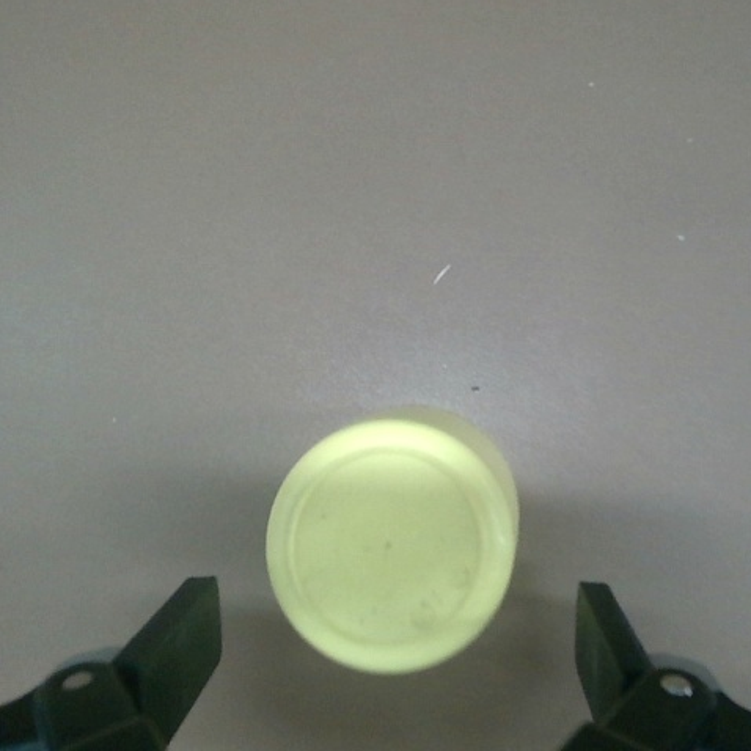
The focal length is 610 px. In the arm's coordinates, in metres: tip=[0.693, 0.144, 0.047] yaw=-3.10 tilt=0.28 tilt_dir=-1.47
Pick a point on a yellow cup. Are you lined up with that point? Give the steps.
Yellow cup: at (395, 539)
Spot straight below the gripper: (403, 597)
Gap right in the picture ≈ 0.001 m
Gap up in the picture ≈ 0.019 m
Picture right, in the arm's axes = (cos(yaw), sin(yaw)) = (cos(-3.10), sin(-3.10)) = (-0.999, -0.042)
Picture up, in the arm's axes = (-sin(yaw), cos(yaw)) = (0.042, -0.999)
Move = gap right · picture right + gap up · picture up = 0.001 · (-0.999, -0.042) + 0.019 · (0.042, -0.999) = (0.000, -0.019) m
New position = tip + move = (0.693, 0.144) + (0.000, -0.019) = (0.693, 0.125) m
Length of the move = √(0.000² + (-0.019)²) = 0.019 m
Lined up (within 0.02 m)? 0.019 < 0.02, so yes
